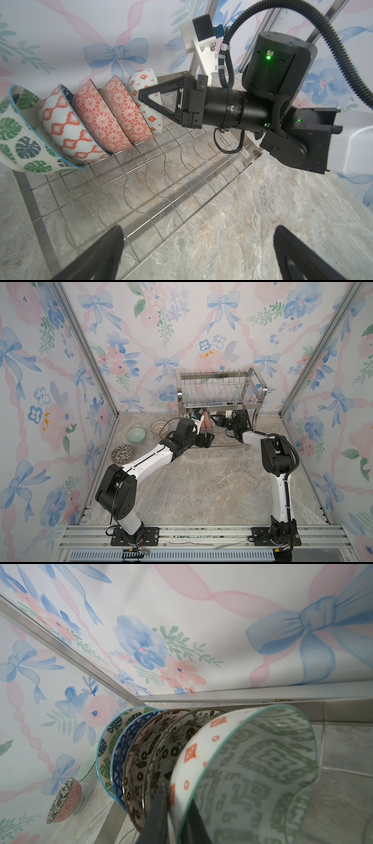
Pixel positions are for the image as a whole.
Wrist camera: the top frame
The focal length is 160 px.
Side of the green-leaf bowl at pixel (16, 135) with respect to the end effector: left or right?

left

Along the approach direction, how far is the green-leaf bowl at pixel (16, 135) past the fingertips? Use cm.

9.2

